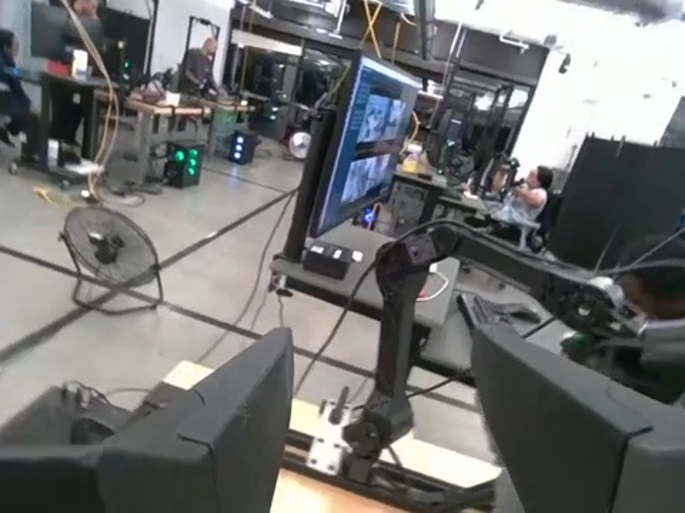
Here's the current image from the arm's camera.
> Quick check: how far is pixel <23, 344> from pixel <484, 344>? In metres, please.
2.70
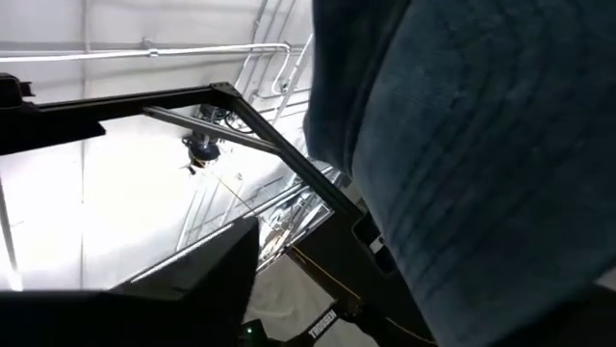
> Quick check: how far is pixel <240, 274> from pixel <37, 211>? In metres, please.
2.84
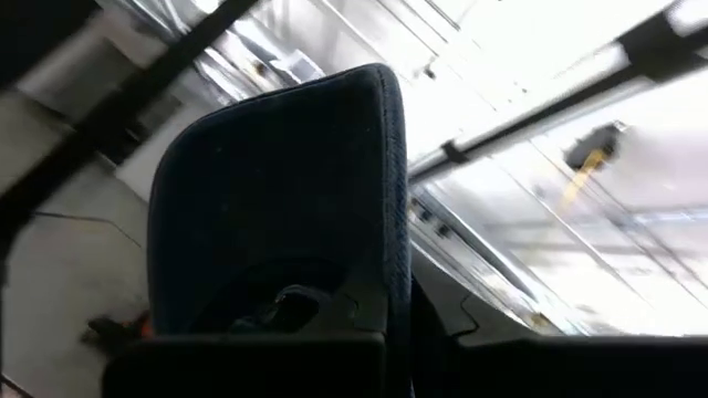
> Quick check: how far is pixel <108, 300> from pixel <541, 39>? In metres, please.
3.68
